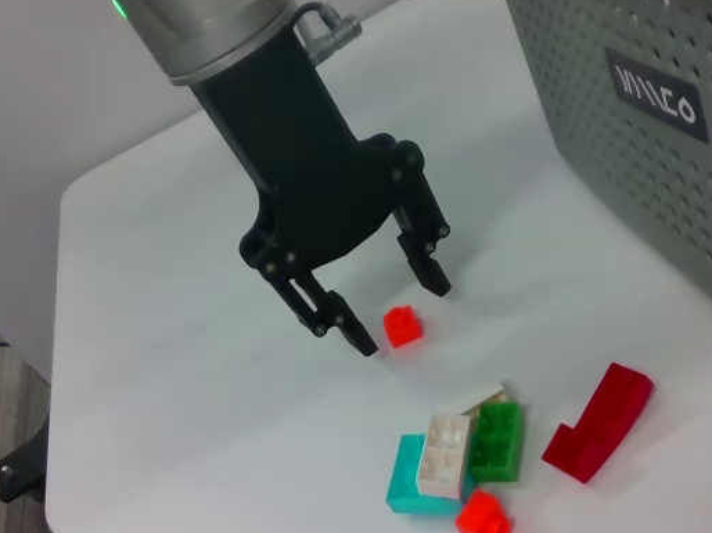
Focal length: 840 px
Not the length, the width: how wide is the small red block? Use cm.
1.7
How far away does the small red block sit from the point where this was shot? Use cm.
39.7
